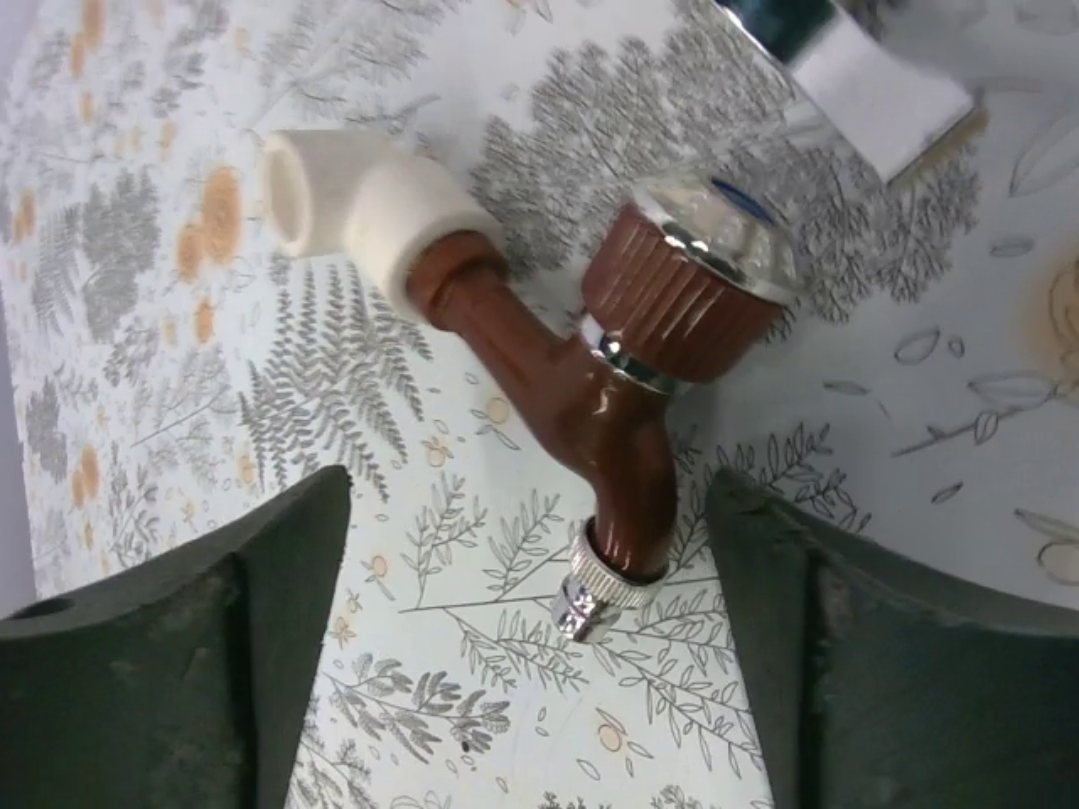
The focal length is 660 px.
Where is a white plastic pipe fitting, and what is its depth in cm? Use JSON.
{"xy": [351, 192], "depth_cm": 17.3}
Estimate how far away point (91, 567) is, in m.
0.495
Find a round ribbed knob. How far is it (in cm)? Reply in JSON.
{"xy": [687, 285], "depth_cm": 11.8}
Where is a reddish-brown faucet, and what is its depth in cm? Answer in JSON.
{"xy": [584, 380], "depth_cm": 13.7}
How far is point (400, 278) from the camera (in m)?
0.169
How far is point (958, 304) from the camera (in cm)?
12.0
